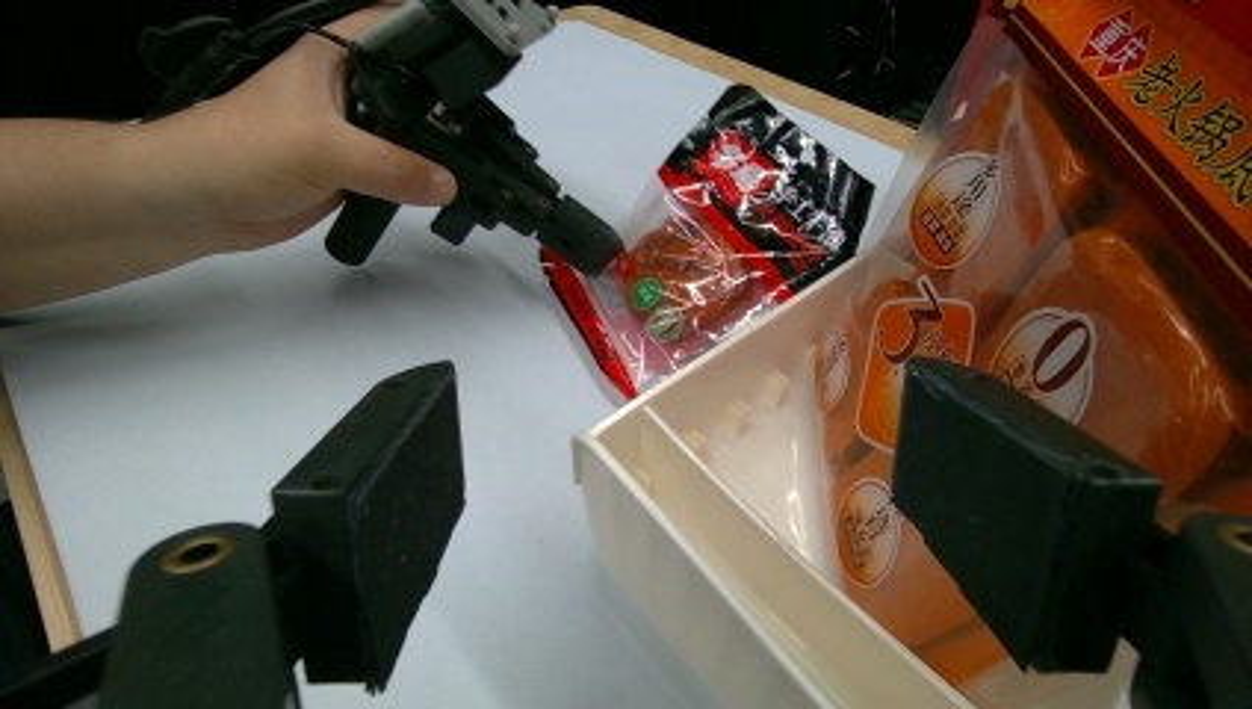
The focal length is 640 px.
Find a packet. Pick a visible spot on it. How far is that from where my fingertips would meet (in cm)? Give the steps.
Where the fingertips would meet: at (675, 392), depth ≈ 11.2 cm
Packet: at (710, 234), depth ≈ 32.0 cm
Forward = object depth - fingertip depth = 32.0 - 11.2 = 20.8 cm
Right of the fingertips ≈ 3.4 cm
Down from the fingertips ≈ -6.6 cm
Distance = √(forward² + right² + down²) = √(20.8² + 3.4² + (-6.6)²) = 22.1 cm
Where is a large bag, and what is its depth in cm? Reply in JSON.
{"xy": [1002, 296], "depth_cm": 16.9}
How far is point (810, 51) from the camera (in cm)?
159.1
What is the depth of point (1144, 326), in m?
0.12
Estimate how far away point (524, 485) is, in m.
0.26
